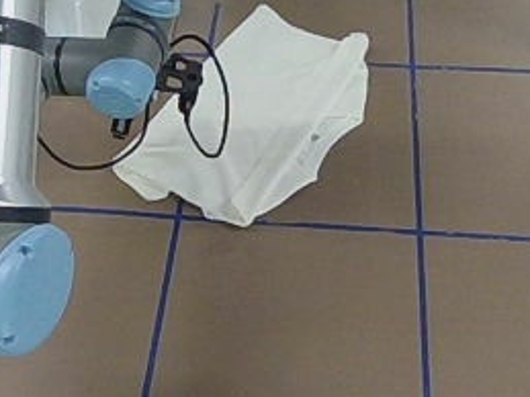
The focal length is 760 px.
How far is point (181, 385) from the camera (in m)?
1.079
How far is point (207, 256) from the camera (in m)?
1.206
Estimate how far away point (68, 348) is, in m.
1.110
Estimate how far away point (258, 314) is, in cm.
114.1
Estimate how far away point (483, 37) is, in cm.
151.1
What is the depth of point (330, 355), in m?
1.108
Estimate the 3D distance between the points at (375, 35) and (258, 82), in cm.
27.1
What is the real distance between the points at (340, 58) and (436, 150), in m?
0.269
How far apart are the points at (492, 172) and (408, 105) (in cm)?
20.8
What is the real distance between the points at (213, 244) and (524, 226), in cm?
51.0
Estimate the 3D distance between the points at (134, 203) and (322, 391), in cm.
45.4
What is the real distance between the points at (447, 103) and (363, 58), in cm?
18.4
